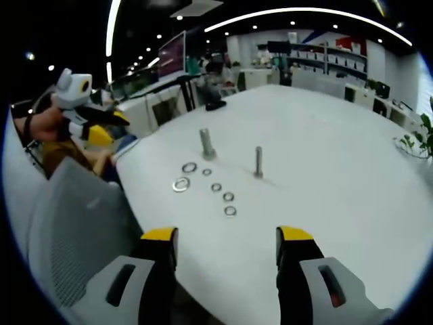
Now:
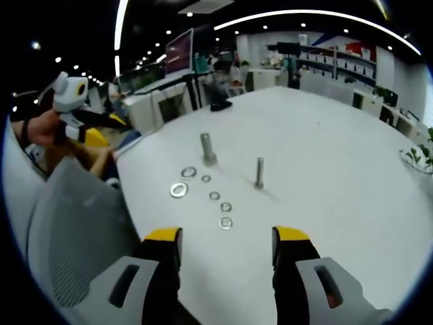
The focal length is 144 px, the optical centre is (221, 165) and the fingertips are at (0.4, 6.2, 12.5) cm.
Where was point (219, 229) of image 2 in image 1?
[223, 217]
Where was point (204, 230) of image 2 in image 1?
[207, 222]
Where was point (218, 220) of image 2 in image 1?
[221, 209]
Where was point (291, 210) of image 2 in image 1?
[291, 197]
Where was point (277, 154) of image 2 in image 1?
[274, 145]
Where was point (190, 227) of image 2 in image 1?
[193, 220]
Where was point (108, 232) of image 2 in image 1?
[111, 230]
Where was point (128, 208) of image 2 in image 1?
[131, 205]
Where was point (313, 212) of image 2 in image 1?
[312, 199]
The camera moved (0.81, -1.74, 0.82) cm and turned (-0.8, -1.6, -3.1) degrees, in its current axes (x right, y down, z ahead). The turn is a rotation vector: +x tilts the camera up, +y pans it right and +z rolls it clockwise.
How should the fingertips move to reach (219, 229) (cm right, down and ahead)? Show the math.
In image 1: (223, 217)
Lens distortion: too large to triangulate
Depth: about 19.2 cm
Right of the camera: about -0.3 cm
Down from the camera: about 9.0 cm
From the fingertips = (right, down, depth) - fingertips = (-0.3, 9.0, 19.2) - (0.4, 6.2, 12.5) = (-0.7, 2.8, 6.7) cm
Between the fingers? no
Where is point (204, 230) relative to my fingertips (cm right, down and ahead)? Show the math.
In image 1: (207, 222)
Lens distortion: too large to triangulate
Depth: about 19.3 cm
Right of the camera: about -2.4 cm
Down from the camera: about 9.4 cm
From the fingertips = (right, down, depth) - fingertips = (-2.4, 9.4, 19.3) - (0.4, 6.2, 12.5) = (-2.8, 3.2, 6.8) cm
Between the fingers? no
